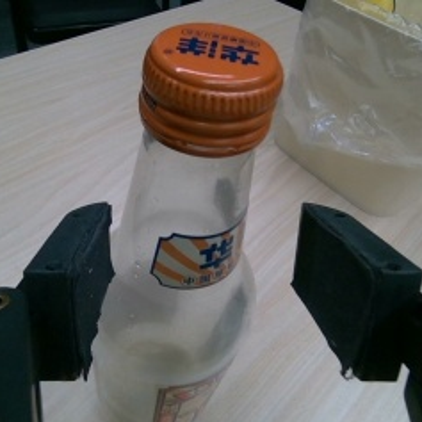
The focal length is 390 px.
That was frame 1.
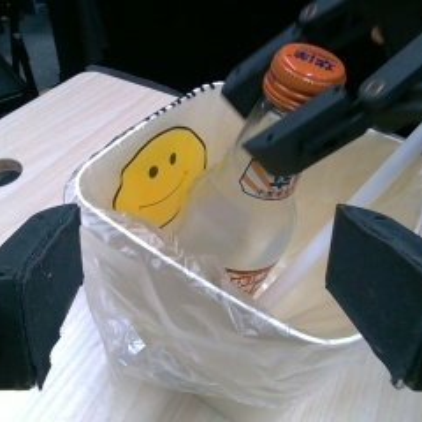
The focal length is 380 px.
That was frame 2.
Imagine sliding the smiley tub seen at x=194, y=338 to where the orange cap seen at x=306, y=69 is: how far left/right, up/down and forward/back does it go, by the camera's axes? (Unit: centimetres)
right 3.8, up 10.9 and back 3.9
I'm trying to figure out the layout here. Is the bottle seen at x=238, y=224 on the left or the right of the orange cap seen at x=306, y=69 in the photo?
left
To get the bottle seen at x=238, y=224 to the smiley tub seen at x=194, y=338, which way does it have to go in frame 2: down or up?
down
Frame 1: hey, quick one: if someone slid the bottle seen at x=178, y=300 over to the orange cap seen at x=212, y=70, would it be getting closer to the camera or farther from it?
closer
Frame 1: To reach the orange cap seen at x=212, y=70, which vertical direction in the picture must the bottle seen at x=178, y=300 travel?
up
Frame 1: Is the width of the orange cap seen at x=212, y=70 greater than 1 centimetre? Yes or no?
Yes.
